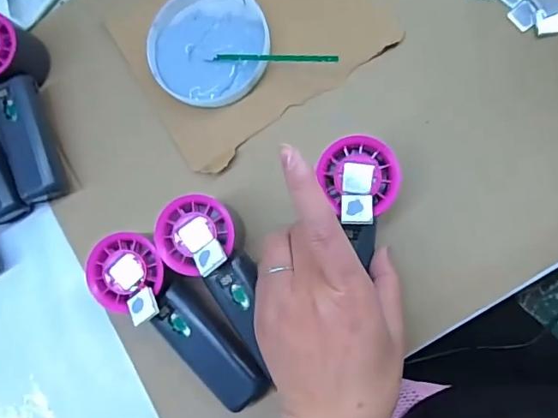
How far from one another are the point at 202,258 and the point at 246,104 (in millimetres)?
140

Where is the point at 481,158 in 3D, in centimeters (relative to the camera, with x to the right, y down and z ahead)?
(15.7, -3.9, 37.0)

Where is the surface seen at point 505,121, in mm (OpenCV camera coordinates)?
(178, -69, 374)

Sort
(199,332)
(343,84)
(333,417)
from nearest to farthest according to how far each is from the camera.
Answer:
(333,417), (199,332), (343,84)

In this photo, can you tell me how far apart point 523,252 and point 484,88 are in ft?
0.425

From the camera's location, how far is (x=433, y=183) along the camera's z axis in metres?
0.379

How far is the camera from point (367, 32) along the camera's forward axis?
38.7cm

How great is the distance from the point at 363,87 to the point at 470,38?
9.0 centimetres

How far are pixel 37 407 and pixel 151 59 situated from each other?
30.6 cm

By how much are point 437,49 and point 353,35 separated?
0.067 m

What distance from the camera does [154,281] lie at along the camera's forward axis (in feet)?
1.134

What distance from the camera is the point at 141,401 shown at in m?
0.384

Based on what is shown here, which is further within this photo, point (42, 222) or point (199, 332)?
point (42, 222)

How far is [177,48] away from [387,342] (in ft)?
0.960

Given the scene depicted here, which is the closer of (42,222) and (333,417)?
(333,417)

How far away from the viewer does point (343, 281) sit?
0.266 metres

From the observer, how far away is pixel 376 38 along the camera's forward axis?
0.385 meters

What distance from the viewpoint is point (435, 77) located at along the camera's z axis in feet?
1.226

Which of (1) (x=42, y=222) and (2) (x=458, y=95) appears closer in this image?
(2) (x=458, y=95)

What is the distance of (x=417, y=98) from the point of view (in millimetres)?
377

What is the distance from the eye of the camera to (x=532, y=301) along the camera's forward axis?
3.217 feet

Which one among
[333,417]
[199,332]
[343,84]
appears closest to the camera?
[333,417]

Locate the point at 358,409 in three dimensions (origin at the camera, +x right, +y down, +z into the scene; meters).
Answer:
(0.045, 0.113, 0.271)
